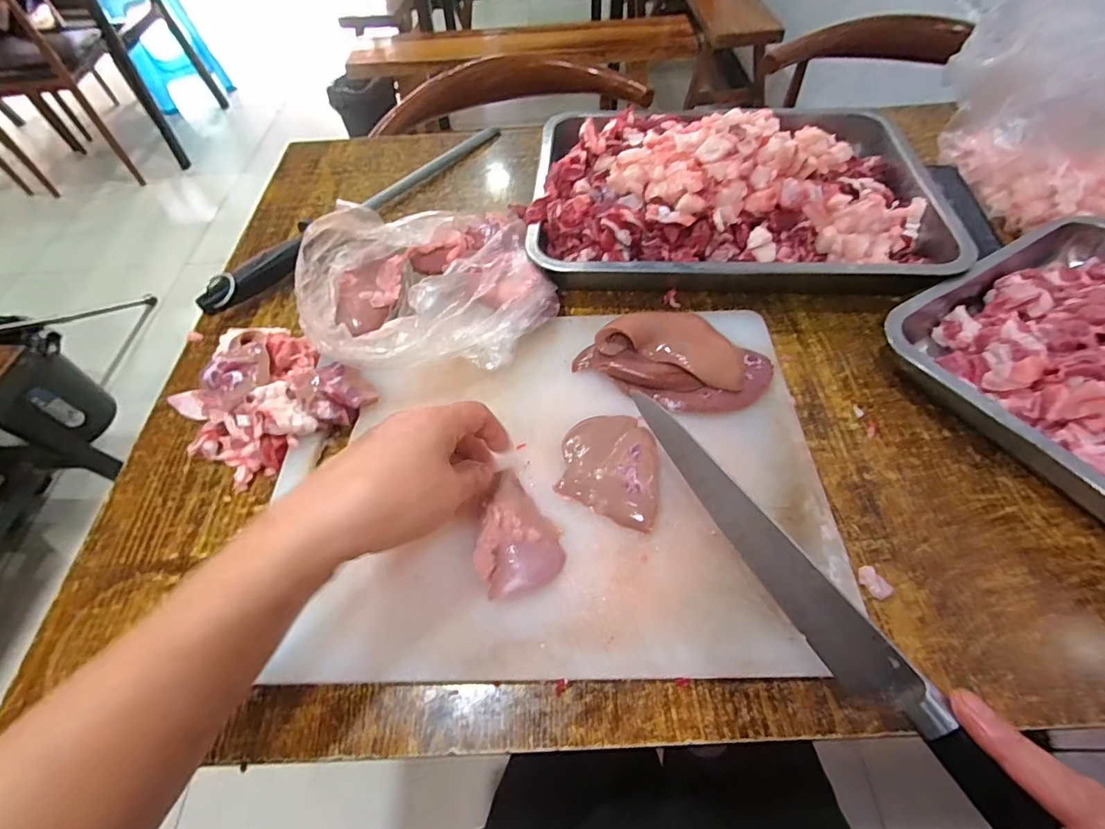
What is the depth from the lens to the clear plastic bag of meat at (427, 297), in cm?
42.8
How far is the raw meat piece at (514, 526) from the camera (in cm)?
32.7
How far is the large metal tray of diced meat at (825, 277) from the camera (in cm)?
50.4
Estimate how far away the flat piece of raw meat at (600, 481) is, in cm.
35.5
